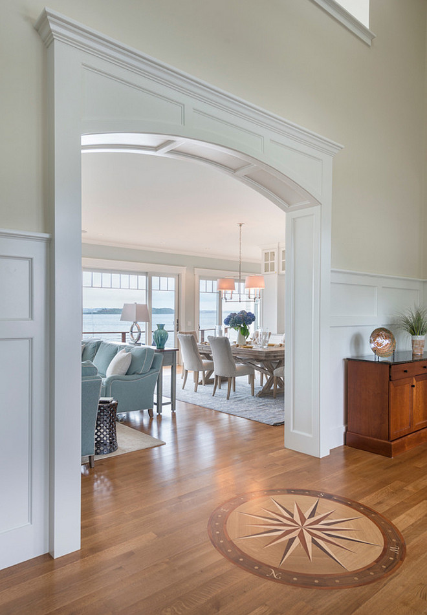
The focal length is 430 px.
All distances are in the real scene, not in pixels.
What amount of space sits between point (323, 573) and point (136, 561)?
3.03 ft

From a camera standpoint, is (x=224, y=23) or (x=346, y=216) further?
(x=346, y=216)

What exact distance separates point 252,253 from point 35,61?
9296 millimetres

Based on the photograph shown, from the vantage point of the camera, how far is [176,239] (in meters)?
9.03

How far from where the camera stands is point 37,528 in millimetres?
2195

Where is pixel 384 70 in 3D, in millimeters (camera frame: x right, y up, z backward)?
(1855, 2573, -4637)

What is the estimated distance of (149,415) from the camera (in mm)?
5141

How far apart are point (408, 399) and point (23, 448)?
3.34 metres

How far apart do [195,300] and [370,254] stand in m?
6.79

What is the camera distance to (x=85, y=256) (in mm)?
9047

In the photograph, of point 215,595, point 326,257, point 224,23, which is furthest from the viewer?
point 326,257

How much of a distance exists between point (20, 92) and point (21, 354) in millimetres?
1319

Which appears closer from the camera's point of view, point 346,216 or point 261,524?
point 261,524

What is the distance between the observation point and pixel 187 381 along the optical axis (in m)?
7.96

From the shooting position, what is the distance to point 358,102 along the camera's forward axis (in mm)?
4312

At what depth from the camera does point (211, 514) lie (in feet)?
8.73

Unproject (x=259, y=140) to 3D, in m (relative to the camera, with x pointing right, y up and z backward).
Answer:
(0.36, 1.28, -3.29)

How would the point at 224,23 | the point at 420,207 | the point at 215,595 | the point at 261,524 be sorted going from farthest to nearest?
1. the point at 420,207
2. the point at 224,23
3. the point at 261,524
4. the point at 215,595

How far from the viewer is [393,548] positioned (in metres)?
2.28

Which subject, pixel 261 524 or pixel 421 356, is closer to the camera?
pixel 261 524

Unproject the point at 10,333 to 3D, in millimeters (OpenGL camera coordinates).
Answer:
(-999, -127, -2107)

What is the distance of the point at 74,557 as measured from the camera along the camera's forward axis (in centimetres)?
219

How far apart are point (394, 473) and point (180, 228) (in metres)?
5.69
